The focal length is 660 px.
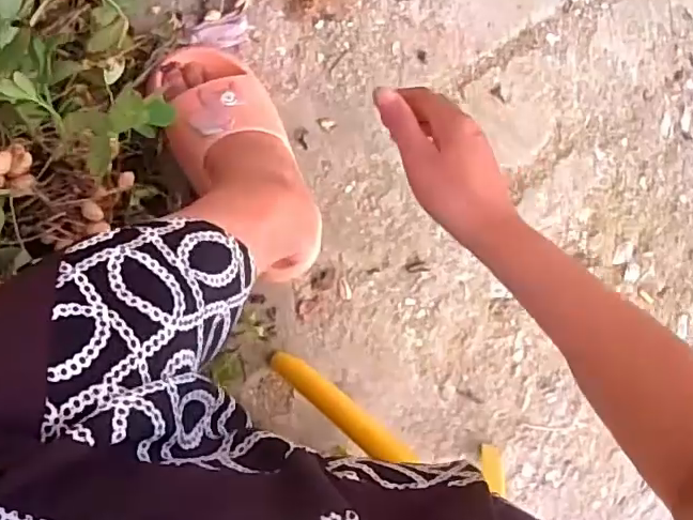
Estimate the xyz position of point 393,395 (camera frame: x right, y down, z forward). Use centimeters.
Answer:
(6.0, 16.8, 81.2)

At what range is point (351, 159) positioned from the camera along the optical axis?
0.746m

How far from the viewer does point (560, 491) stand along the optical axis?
3.142 ft

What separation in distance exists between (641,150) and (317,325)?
1.840ft

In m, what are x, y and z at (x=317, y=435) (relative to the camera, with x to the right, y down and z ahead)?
(-0.034, 0.210, 0.771)

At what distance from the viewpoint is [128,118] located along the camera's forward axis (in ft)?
1.342

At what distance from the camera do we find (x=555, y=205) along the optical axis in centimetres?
84.7

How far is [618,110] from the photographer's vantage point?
0.879 m

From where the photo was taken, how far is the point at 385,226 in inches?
30.22

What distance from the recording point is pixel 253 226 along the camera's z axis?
1.640 feet

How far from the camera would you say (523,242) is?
40.0cm

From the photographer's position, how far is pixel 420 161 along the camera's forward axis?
429mm

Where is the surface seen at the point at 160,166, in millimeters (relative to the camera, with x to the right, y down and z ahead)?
(-187, -100, 654)
